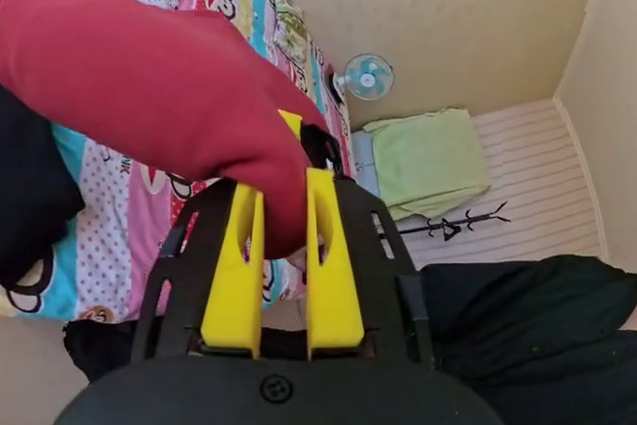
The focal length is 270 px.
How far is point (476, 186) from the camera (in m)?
1.981
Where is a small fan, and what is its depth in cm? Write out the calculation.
Location: (366, 75)
Opposite edges: (363, 54), (363, 100)
Span in the image = 100 − 54 = 46 px
Actual span ≈ 28.6 cm
Distance = focal length × actual span ÷ span in the image = 270 × 28.6 ÷ 46 = 167.9 cm
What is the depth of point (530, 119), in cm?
207.6
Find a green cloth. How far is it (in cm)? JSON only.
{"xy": [426, 159], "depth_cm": 217.2}
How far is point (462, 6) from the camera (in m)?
1.256
